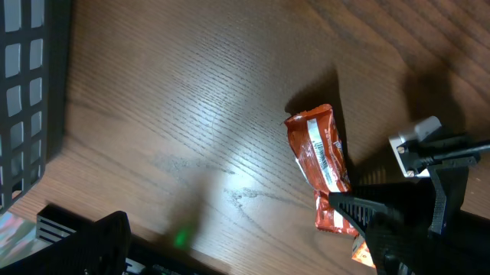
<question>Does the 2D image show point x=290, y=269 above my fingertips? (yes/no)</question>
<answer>No.</answer>
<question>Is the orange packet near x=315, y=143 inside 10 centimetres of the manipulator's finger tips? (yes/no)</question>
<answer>No.</answer>
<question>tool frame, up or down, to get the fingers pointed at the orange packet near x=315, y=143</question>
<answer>Down.</answer>
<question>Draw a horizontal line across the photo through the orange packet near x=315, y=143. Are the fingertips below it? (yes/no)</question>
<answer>Yes.</answer>
